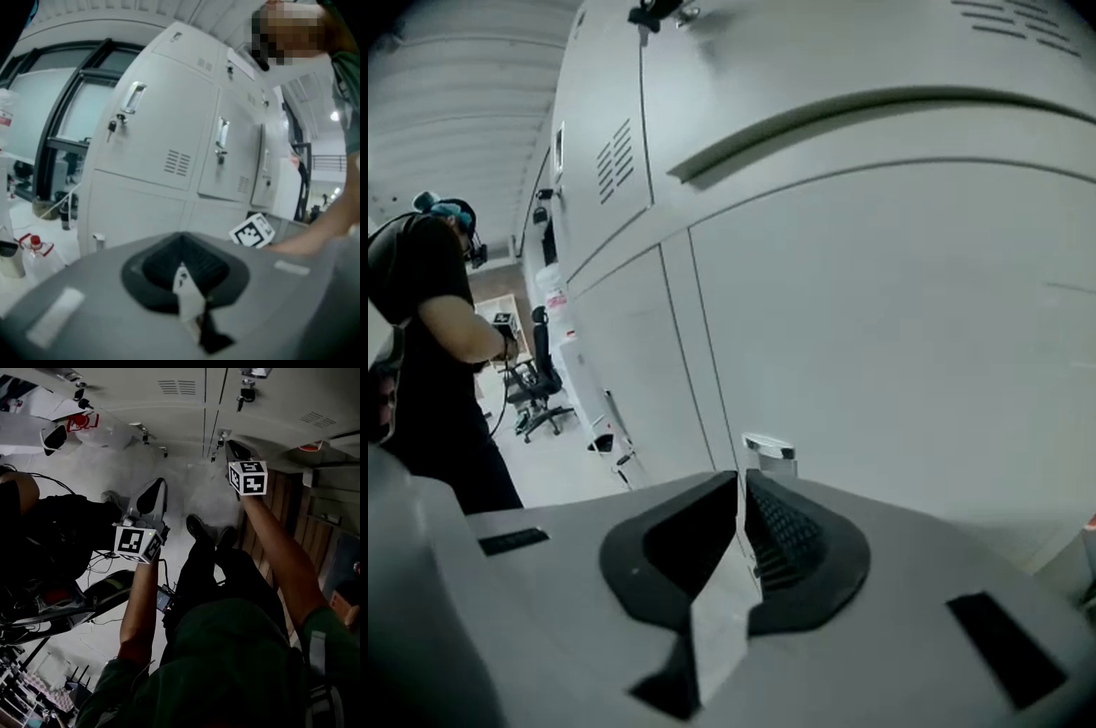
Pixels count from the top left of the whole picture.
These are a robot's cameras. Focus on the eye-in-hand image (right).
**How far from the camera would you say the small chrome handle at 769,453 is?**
It's 14.2 centimeters away.

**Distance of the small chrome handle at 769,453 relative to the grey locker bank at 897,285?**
Estimated: 12.4 centimeters.

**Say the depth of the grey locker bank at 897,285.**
6.7 centimeters or so.

